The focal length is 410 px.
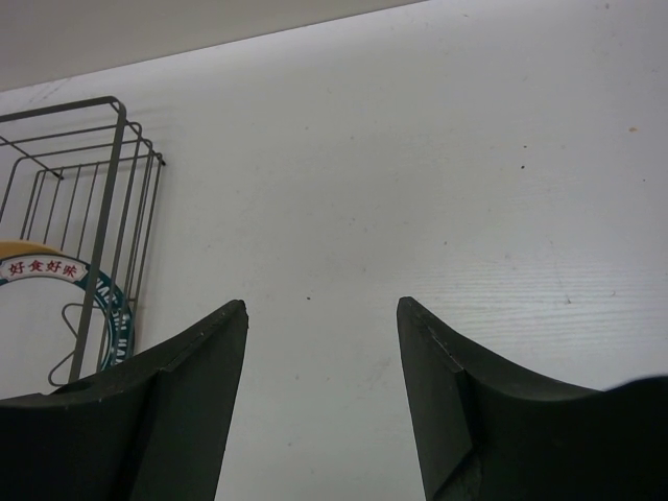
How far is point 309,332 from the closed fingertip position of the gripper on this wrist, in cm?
28.8

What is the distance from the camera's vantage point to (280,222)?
18.70 inches

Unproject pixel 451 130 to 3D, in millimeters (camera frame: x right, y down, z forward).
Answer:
(127, -135, 453)

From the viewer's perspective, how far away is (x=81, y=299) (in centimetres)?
43.3

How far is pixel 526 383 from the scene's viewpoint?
0.234ft

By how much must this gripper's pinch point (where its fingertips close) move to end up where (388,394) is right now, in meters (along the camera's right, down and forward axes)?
(0.055, 0.114, 0.242)

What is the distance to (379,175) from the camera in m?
0.460

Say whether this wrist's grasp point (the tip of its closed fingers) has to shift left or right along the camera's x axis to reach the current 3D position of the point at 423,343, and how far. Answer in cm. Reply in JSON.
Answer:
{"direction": "right", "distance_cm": 2.7}

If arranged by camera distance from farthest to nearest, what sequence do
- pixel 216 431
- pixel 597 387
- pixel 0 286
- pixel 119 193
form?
pixel 119 193 → pixel 0 286 → pixel 597 387 → pixel 216 431

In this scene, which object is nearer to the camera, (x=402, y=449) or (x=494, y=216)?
(x=402, y=449)

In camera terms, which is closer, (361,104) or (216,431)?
(216,431)

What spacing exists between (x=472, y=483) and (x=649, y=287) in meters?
0.384

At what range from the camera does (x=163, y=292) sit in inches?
19.22

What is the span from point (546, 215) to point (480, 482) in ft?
1.265

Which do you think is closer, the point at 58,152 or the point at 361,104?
the point at 361,104

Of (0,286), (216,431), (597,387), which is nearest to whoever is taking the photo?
(216,431)

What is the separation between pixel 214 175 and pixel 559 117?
0.400 metres

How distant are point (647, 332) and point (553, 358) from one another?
0.263 feet

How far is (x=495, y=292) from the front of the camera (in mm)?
393

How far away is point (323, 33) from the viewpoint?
54.0 cm

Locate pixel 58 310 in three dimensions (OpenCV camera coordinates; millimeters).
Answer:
(-283, 58, 416)

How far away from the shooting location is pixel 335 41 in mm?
531

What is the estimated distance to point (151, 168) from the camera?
54.7cm

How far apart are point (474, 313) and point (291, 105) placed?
0.332 metres

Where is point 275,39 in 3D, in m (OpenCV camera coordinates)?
(-0.083, -0.292, 0.559)

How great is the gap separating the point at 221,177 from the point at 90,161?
21.7 cm

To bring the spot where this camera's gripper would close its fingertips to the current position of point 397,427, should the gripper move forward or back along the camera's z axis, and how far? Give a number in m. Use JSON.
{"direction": "forward", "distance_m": 0.232}
